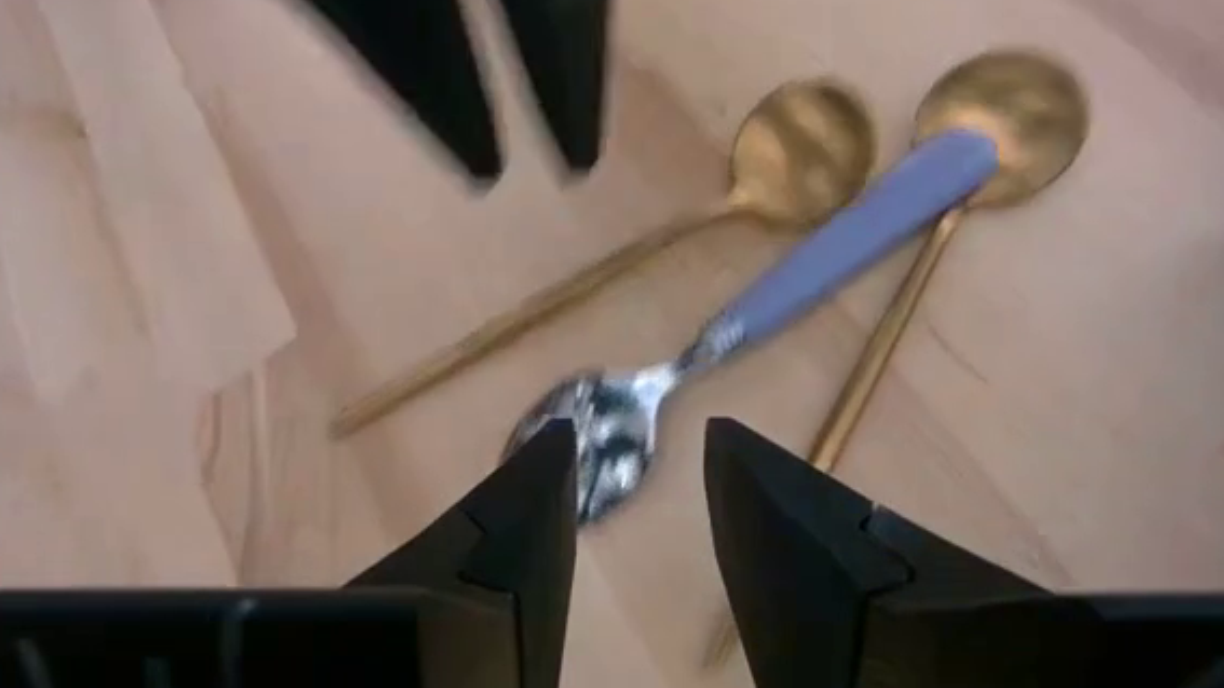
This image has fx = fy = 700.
<question>After swapping the silver spoon at (x=612, y=404) with the pale blue handle, is the silver spoon at (x=612, y=404) on the left or right side of the pale blue handle, as seen by the camera?</question>
<answer>Right</answer>
<question>In top-left-origin pixel coordinates, would checking whether the y of the pale blue handle is below the y of the silver spoon at (x=612, y=404) numerically return true?</question>
<answer>Yes</answer>
<question>The gold spoon at (x=808, y=143) would end up on which side, left or right, if the picture were turned through 360°?</question>
<answer>Right</answer>
<question>Pushed sideways the long way to the frame's border, which border does the pale blue handle hit, right or left?</question>
<answer>Left</answer>
<question>With image rows numbered from the top starting at zero, is the row number of the gold spoon at (x=808, y=143) larger than that of the silver spoon at (x=612, y=404)?</question>
<answer>No</answer>
<question>From the camera's angle, does the gold spoon at (x=808, y=143) head right if it's pushed away from the silver spoon at (x=612, y=404)?</question>
<answer>Yes</answer>
